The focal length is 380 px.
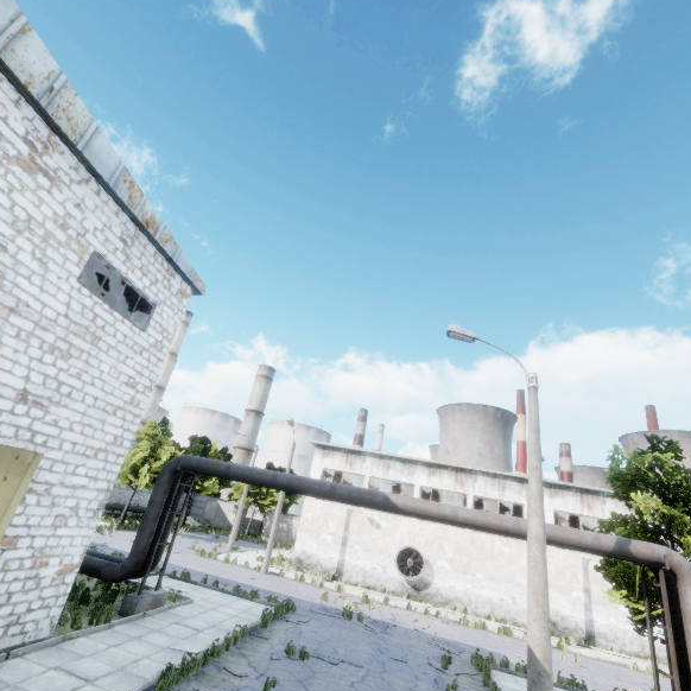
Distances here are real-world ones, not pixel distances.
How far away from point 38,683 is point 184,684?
301 cm

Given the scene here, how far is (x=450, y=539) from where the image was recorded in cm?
2906

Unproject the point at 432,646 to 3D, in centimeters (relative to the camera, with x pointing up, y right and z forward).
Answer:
(-1344, 386, 1715)

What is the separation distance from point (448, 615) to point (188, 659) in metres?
21.6

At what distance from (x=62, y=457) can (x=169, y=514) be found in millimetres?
6300

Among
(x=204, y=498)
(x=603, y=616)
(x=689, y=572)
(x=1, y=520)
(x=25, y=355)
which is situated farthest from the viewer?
(x=204, y=498)

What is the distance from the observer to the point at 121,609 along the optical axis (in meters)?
12.4

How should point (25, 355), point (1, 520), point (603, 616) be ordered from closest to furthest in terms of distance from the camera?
point (1, 520), point (25, 355), point (603, 616)

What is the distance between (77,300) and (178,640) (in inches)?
414

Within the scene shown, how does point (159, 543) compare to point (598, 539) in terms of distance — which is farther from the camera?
point (159, 543)

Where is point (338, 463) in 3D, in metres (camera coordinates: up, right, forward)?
(-10.15, -0.63, 32.65)

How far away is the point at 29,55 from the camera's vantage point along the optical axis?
7.69 metres

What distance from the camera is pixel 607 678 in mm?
18375

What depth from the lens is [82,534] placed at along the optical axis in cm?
1053

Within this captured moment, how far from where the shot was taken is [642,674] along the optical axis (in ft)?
68.1

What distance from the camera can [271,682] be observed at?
988 cm

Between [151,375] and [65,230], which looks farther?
[151,375]

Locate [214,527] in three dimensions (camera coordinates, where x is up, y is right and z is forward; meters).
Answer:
(-23.91, -17.31, 49.37)

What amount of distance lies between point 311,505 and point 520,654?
17.0m

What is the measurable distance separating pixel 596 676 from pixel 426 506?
14.9 meters

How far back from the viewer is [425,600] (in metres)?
27.6

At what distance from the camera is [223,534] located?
146 feet

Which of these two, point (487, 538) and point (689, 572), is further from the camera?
point (487, 538)
